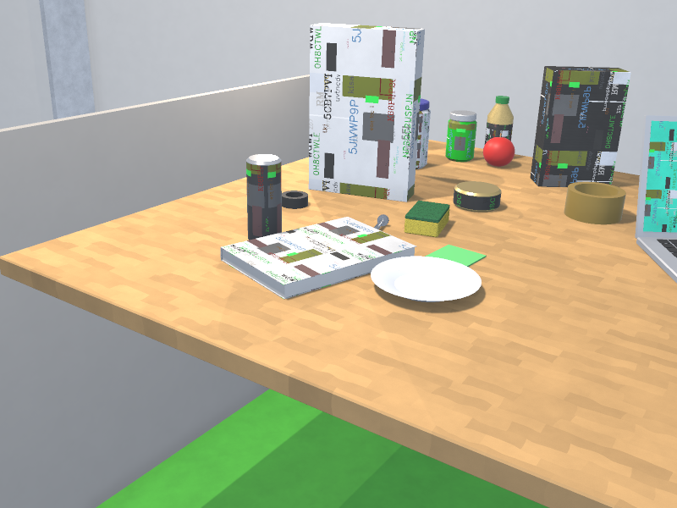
Tell me if the can at pixel (476,196) is nearer to the camera than 2.4 m. Yes or no? yes
what is distance of pixel (507,342) to the camera
Report lengths in m. Reply in plain English. Relative to the camera, pixel (507,342) sits at a depth of 0.86 m.
In terms of depth, which comes first from the camera: pixel (254,477) or pixel (347,157)? Reply in plain English. Comparing pixel (254,477) and pixel (347,157), the smaller distance from the camera belongs to pixel (347,157).
Tell me by how much pixel (332,146) is farther from the camera than pixel (231,266). Report lengths in m. Reply in plain English. Relative to the camera, pixel (332,146) is deeper than pixel (231,266) by 0.31 m.
Pixel (327,81) or pixel (419,146): which one is nearer the camera? Reply in plain English. Comparing pixel (327,81) with pixel (419,146), the nearer to the camera is pixel (327,81).
How far would I have to move to get from the can at pixel (476,196) to pixel (254,477) in a straight line? Report lengths in m. Reply in plain English. The segment joining the can at pixel (476,196) and pixel (254,477) has a length of 0.92 m.
